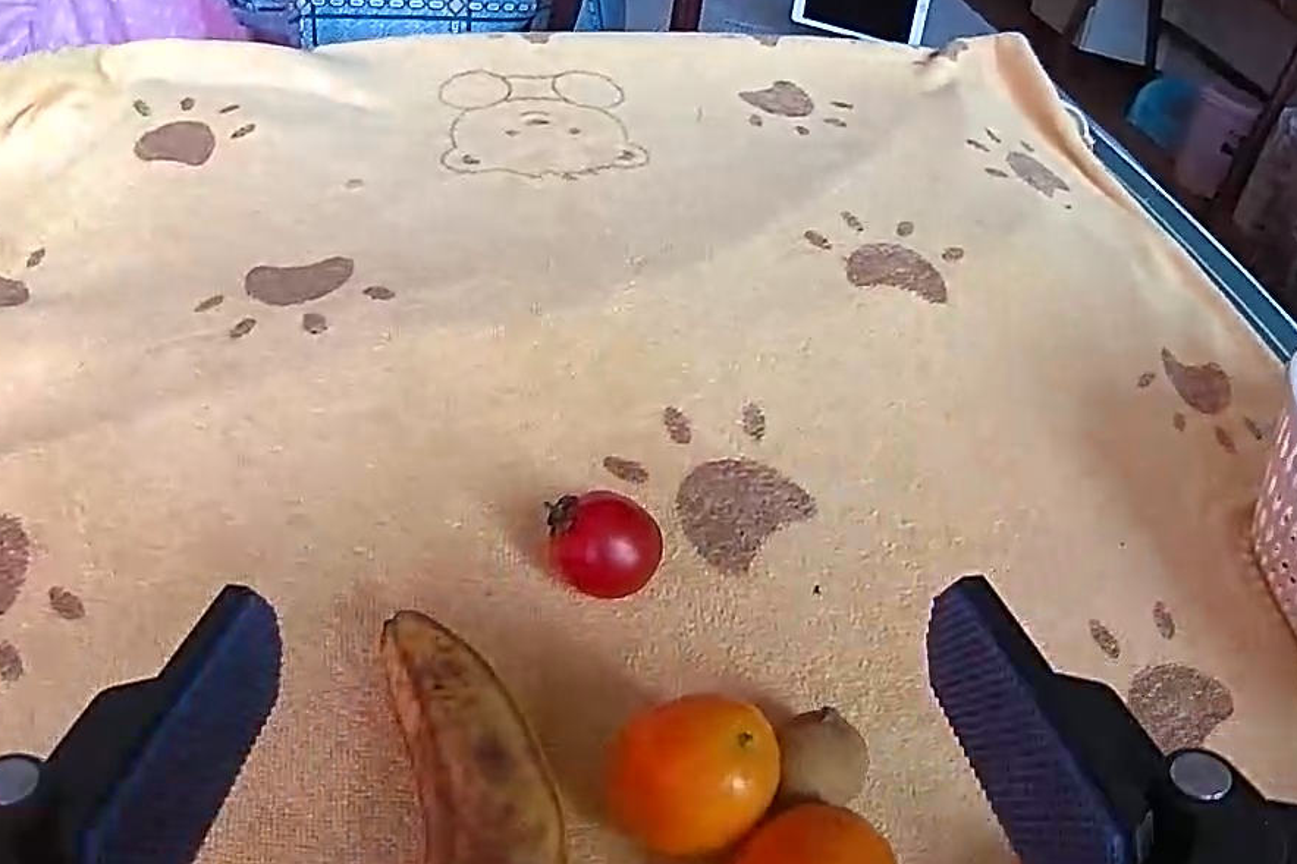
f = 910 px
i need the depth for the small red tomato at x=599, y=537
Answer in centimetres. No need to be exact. That's 23 centimetres.
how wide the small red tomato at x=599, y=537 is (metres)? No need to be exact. 0.03 metres
